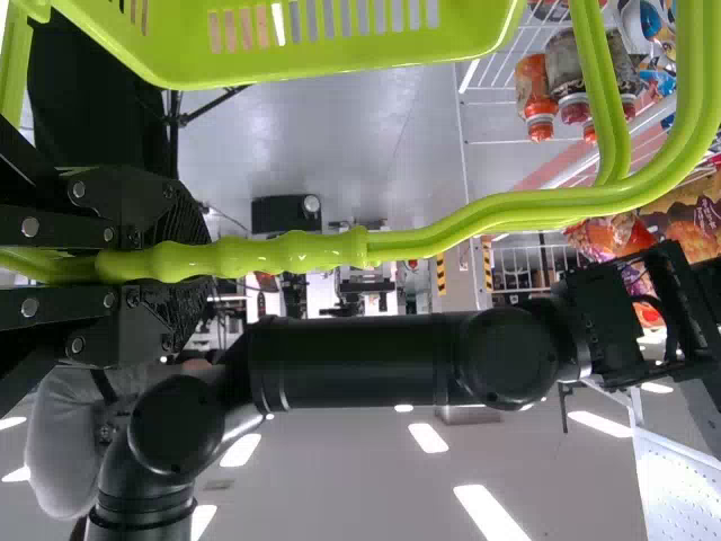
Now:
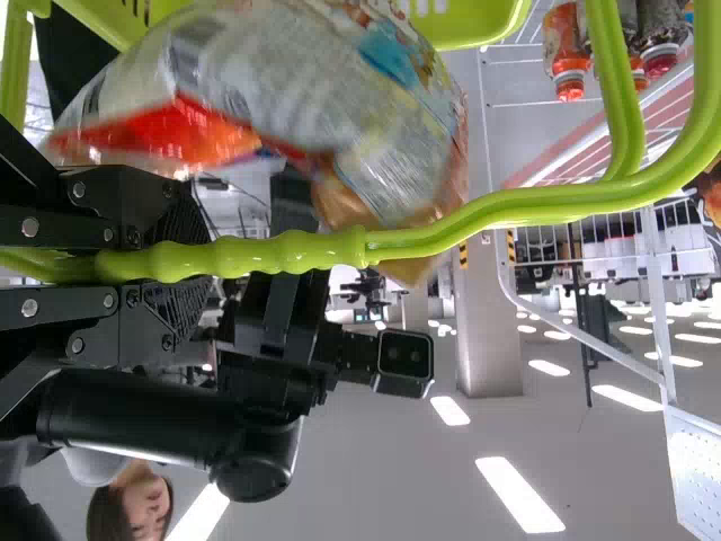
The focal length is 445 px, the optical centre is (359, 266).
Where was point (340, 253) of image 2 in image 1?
moved
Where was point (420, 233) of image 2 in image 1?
moved
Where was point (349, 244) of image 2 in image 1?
moved
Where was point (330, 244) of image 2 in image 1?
moved
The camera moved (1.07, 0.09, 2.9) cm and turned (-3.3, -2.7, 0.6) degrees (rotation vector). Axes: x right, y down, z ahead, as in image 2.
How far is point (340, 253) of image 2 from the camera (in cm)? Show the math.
Same point in image 1: it moved, so can't triangulate
Depth by eye ≈ 14.5 cm
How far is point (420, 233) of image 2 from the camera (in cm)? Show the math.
Same point in image 1: it moved, so can't triangulate
Depth by eye ≈ 14.5 cm
